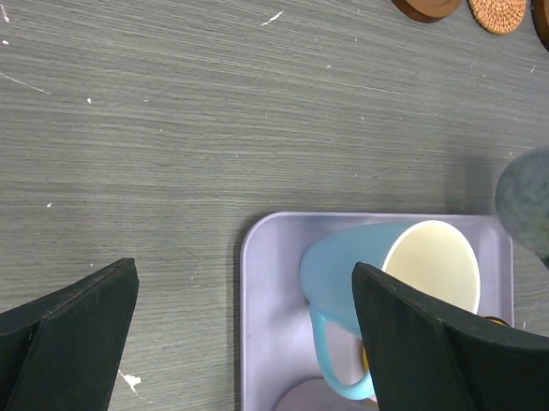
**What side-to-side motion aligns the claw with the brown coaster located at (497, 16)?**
Should be 27.2cm to the right.

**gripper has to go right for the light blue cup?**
Yep.

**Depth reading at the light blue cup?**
The camera is 23.9cm from the light blue cup.

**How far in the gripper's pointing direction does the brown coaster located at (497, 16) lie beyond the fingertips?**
Roughly 34.7cm.

